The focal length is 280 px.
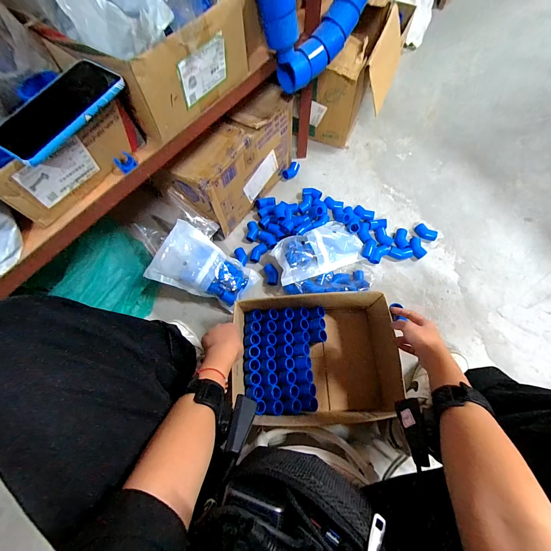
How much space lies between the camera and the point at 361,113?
2.907 ft

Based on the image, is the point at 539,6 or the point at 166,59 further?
the point at 539,6

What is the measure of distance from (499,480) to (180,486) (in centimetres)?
26.6

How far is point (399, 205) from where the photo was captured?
0.77 metres

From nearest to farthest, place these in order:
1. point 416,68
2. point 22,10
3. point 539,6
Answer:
point 22,10, point 416,68, point 539,6

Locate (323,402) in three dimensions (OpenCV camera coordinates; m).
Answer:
(0.102, 0.269, 0.586)

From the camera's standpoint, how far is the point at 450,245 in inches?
28.25

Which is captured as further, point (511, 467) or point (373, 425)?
point (373, 425)

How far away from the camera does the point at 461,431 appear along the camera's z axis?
0.27 meters

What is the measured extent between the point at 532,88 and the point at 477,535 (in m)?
1.27

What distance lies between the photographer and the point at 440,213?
2.456 feet

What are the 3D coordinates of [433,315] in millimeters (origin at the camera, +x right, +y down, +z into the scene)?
(371, 94, 649)

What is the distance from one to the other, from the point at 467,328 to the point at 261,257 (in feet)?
1.69

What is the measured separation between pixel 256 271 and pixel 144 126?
0.39 metres

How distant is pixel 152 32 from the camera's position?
0.33 metres

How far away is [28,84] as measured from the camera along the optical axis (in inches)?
14.68

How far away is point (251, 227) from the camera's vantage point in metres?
0.74

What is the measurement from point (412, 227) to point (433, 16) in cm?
89.4

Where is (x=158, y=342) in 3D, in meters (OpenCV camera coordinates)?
(-0.176, 0.100, 0.417)

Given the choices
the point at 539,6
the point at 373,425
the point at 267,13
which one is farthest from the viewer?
the point at 539,6

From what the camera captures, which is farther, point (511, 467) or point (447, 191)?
point (447, 191)

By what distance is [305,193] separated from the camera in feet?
2.54

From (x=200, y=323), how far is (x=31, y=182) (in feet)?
1.42
